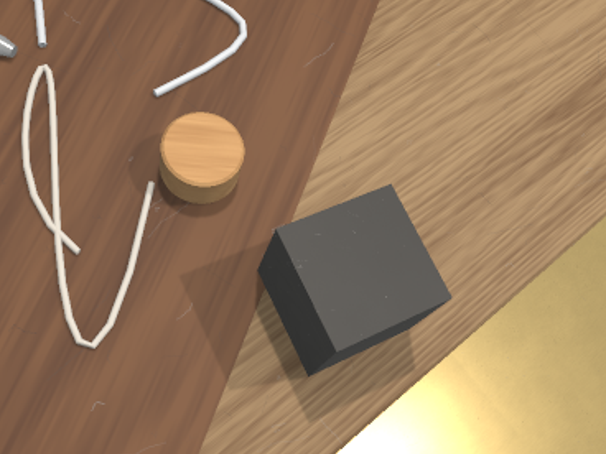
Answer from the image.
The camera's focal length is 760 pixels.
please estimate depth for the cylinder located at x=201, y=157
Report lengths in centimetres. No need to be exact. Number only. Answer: 36
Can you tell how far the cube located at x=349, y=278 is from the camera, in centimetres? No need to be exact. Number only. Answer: 31
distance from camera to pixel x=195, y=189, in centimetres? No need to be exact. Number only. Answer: 36
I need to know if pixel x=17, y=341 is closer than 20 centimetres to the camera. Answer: no
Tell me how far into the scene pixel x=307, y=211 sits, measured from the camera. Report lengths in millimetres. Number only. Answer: 385
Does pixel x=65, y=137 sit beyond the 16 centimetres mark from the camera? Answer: yes
